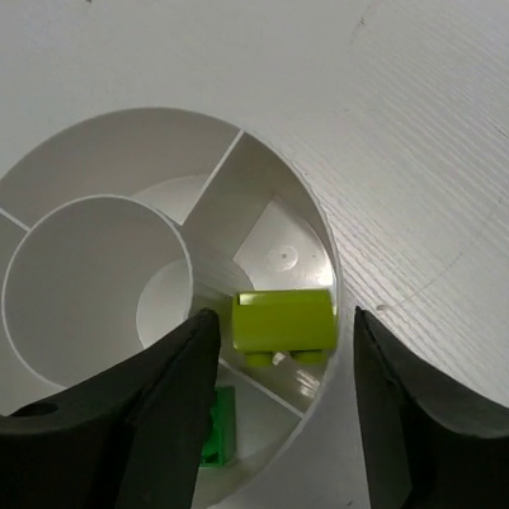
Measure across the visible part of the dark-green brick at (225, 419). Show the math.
Real size ≈ 3.4 cm
Edge pixels: (216, 466), (232, 385)
Size in pixels = sqrt((232 - 216)^2 + (466 - 385)^2) = 83 px
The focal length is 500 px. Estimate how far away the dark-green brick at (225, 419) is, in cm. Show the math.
Depth = focal length * real size / size in pixels = 500 * 3.4 / 83 = 20.5 cm
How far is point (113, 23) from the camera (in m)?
0.308
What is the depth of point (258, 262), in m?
0.247
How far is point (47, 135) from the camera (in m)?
0.299
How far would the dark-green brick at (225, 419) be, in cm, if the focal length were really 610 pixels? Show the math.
Depth = focal length * real size / size in pixels = 610 * 3.4 / 83 = 25.0 cm
